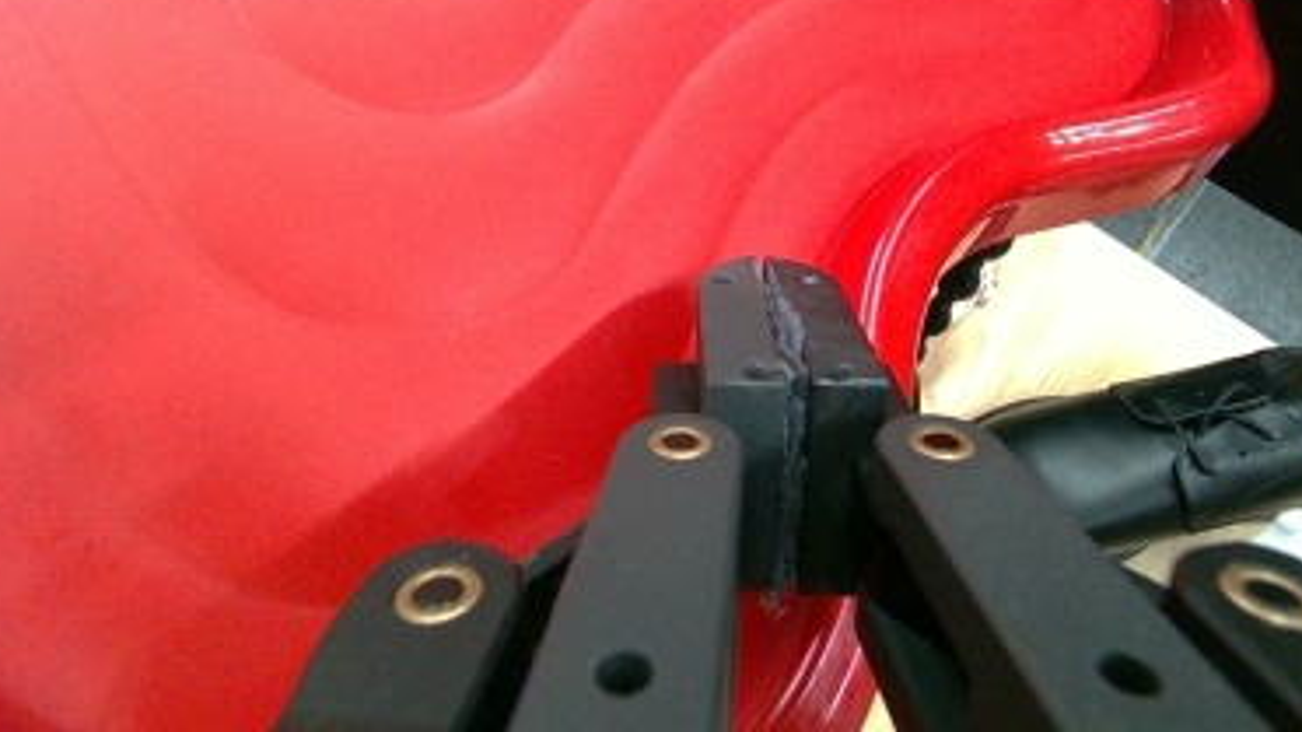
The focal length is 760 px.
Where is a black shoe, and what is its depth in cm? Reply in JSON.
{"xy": [1184, 453], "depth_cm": 39.8}
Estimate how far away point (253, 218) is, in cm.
11.3
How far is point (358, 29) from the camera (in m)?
0.12
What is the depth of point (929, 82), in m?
0.16
